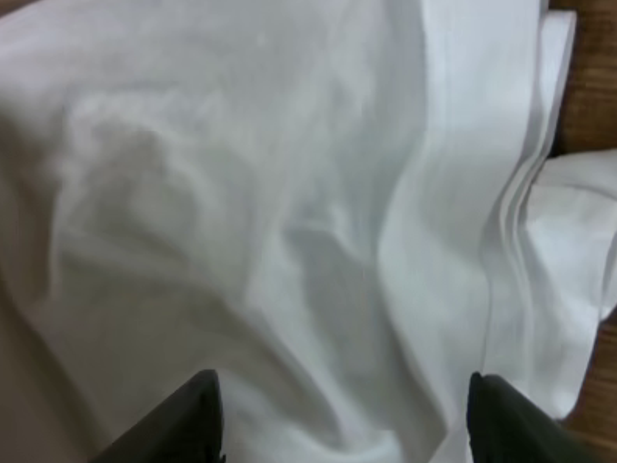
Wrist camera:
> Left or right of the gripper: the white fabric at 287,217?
That's left.
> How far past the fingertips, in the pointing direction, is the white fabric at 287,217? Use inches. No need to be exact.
That'd be 3 in.
